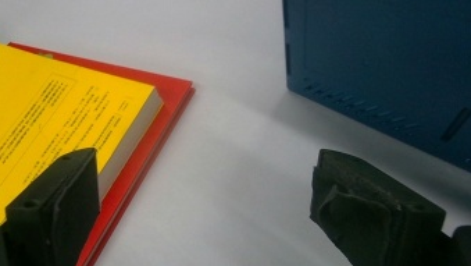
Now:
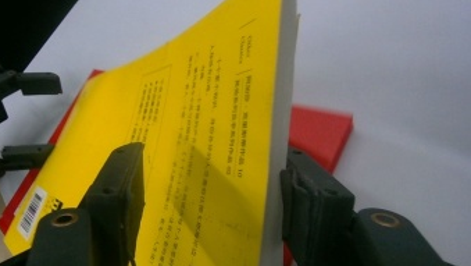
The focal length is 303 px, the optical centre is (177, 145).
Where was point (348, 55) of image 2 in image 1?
[200, 44]
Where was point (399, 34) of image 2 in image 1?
[230, 33]
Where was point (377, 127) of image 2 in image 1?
[207, 91]
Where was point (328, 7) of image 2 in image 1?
[194, 11]
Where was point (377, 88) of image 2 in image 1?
[212, 67]
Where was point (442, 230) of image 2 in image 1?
[228, 149]
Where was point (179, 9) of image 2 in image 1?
out of view
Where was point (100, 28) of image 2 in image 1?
[19, 7]
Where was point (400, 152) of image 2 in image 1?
[217, 106]
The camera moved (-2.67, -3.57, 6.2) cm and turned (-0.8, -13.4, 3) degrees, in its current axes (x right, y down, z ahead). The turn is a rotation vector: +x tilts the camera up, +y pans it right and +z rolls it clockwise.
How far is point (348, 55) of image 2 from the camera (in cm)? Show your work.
Same point in image 1: (200, 44)
Lens distortion: small
Without the rotation = (200, 44) rotated by (0.8, 13.4, -3) degrees = (268, 32)
Disparity in x = 268 - 348 = -80 px
Pixels from centre = 268 - 177 = 91 px
Depth = (focal length × move right - pixels from centre × move ahead) / disparity = (303 × (-2.67) - 91 × 6.2) / (-80) = (-809.01 - 564.2) / (-80) = -1373.21 / (-80) = 17.2 cm
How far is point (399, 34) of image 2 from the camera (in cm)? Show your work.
Same point in image 1: (230, 33)
Lens distortion: small
Without the rotation = (230, 33) rotated by (0.8, 13.4, -3) degrees = (301, 15)
Disparity in x = 301 - 399 = -98 px
Pixels from centre = 301 - 177 = 124 px
Depth = (focal length × move right - pixels from centre × move ahead) / disparity = (303 × (-2.67) - 124 × 6.2) / (-98) = (-809.01 - 768.8) / (-98) = -1577.81 / (-98) = 16.1 cm
